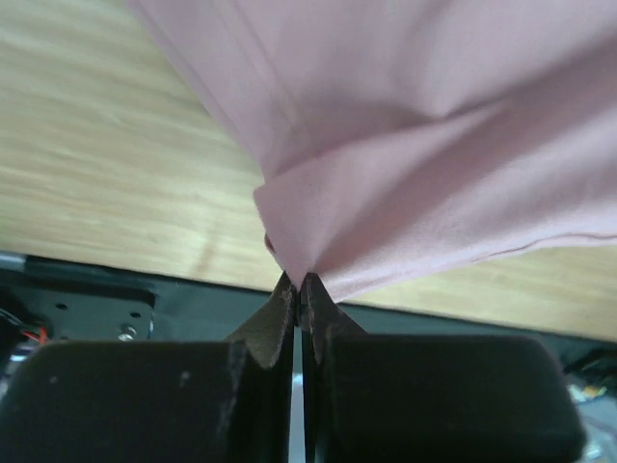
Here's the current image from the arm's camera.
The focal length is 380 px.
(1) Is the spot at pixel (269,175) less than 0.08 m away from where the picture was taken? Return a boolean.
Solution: false
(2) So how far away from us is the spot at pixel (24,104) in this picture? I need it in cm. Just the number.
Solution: 14.0
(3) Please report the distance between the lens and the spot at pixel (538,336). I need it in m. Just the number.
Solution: 0.332
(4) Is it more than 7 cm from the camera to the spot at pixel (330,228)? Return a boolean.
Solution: true
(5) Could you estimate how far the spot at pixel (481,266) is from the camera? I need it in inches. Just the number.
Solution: 9.7
